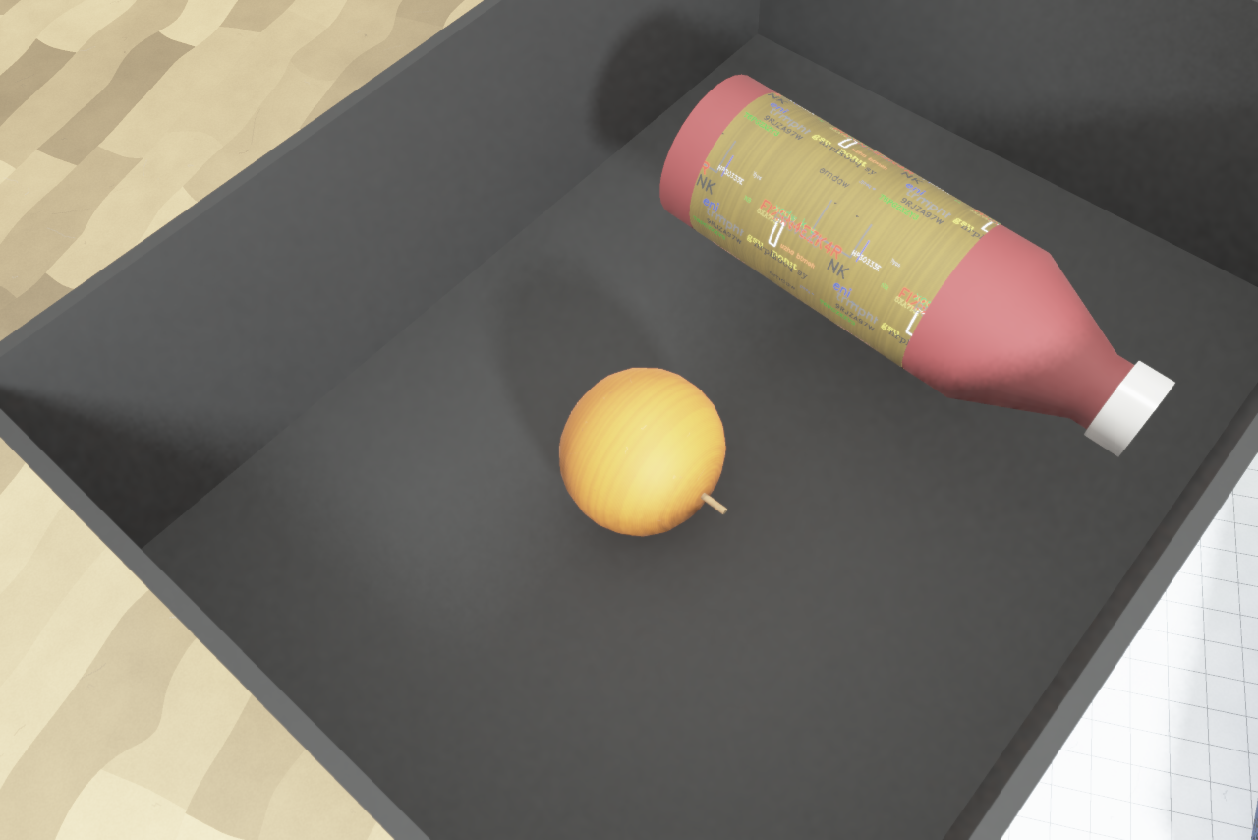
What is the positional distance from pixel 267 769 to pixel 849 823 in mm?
198

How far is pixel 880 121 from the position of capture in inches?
20.93

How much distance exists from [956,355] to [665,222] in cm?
18.0

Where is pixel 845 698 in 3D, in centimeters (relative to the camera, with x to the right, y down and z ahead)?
(7.5, 9.6, 37.9)

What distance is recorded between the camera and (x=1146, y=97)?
444 millimetres

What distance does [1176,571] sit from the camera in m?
0.274

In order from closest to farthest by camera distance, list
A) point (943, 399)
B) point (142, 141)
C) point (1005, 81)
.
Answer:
point (943, 399)
point (1005, 81)
point (142, 141)

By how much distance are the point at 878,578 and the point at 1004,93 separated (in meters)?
0.235

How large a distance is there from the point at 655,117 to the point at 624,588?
25.0 centimetres

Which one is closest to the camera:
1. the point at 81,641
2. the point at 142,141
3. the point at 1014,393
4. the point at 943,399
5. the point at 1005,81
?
the point at 1014,393

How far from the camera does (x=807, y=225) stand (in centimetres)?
38.1

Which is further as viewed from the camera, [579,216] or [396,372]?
[579,216]

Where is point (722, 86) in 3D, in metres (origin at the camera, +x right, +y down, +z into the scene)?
(0.035, -0.123, 0.403)

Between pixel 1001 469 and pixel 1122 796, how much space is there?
12.4cm

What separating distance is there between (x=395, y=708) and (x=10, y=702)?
0.141m

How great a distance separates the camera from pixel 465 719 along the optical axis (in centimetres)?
38.0

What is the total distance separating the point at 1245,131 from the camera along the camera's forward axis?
1.394ft

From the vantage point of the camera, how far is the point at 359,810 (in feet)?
1.208

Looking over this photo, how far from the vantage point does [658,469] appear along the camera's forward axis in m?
0.370

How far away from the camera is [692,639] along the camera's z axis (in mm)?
393

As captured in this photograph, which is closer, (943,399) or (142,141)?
(943,399)

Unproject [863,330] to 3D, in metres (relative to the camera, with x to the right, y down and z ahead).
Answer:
(0.083, -0.032, 0.386)
